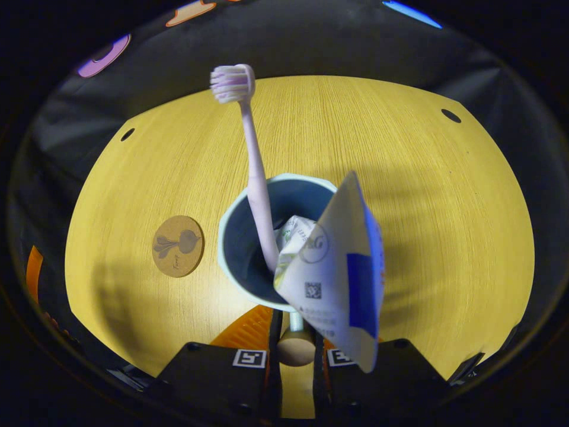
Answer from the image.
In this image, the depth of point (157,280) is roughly 191 millimeters.
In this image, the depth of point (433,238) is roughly 165 millimeters.
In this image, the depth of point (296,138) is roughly 246 millimeters.
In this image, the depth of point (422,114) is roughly 248 millimeters.
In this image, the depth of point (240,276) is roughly 98 millimeters.
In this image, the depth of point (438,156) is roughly 206 millimeters.
